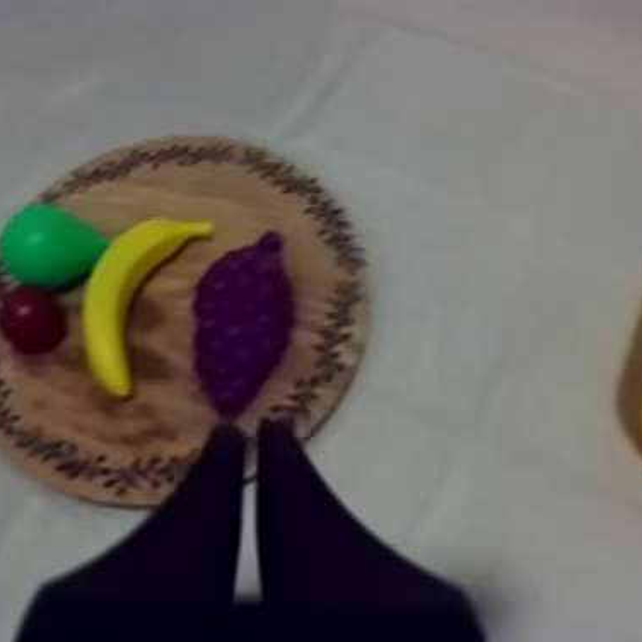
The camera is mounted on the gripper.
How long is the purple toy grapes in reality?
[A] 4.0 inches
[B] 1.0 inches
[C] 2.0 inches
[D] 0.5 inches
[A]

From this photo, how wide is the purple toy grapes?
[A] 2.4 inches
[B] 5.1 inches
[A]

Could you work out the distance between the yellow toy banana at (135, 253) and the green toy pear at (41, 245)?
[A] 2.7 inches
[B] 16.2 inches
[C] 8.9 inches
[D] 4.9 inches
[A]

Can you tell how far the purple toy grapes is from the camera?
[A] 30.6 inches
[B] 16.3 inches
[B]

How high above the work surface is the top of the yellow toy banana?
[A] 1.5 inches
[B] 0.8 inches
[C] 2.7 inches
[A]

